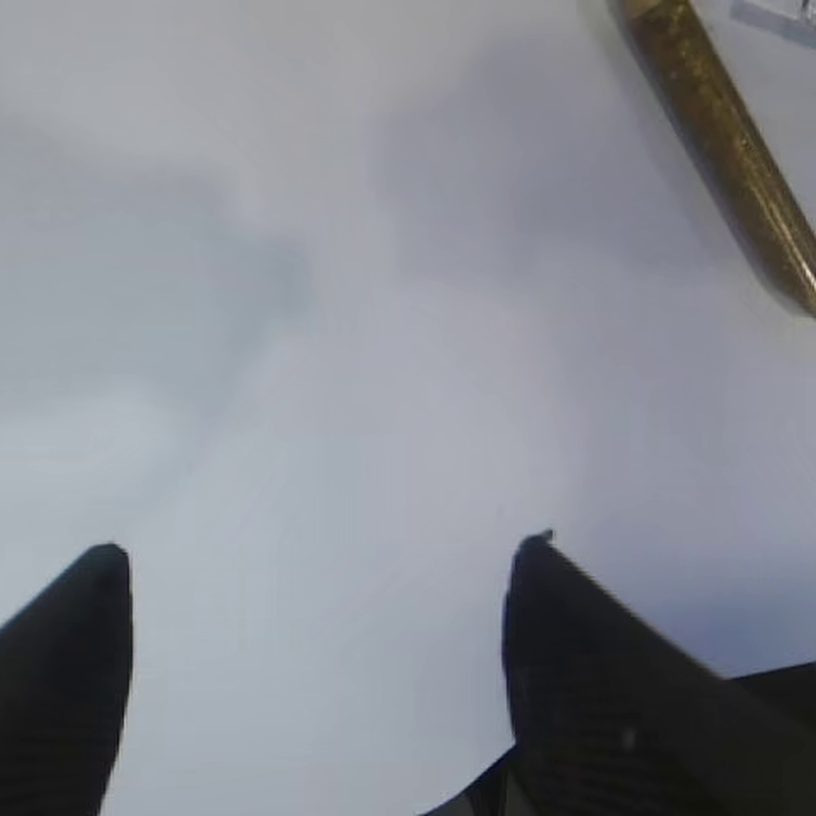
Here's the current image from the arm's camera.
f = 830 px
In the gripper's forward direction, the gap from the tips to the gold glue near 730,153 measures 12.5cm.
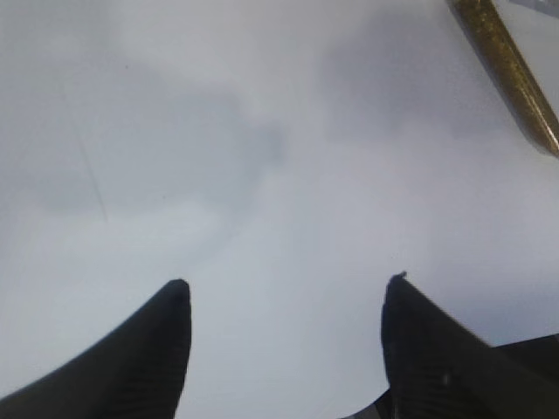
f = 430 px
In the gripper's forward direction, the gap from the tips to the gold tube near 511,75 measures 11.7cm.
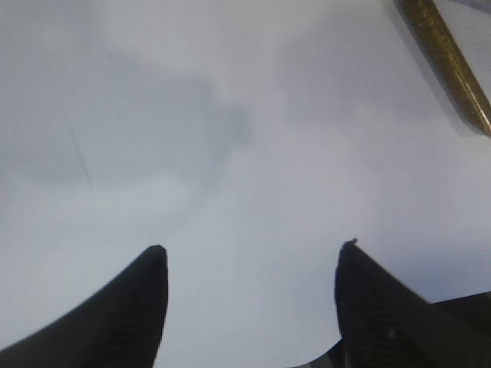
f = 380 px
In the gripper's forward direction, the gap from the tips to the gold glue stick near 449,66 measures 11.7cm.
